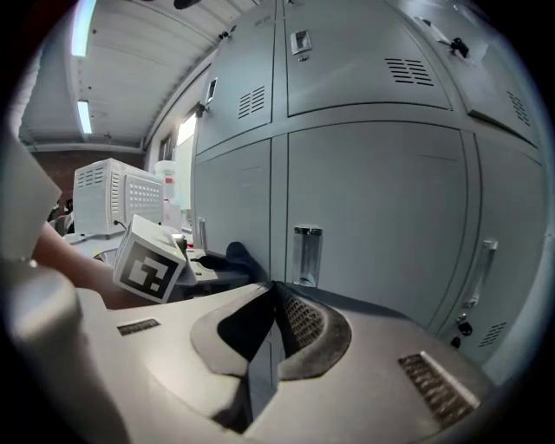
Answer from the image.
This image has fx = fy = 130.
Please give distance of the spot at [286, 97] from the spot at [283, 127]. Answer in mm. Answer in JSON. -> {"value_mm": 63}
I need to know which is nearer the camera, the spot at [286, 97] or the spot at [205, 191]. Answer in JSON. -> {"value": "spot at [286, 97]"}
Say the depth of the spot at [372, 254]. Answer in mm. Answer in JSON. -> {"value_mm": 146}
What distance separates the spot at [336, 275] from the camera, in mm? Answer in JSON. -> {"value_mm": 172}
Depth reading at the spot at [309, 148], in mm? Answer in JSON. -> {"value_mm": 175}
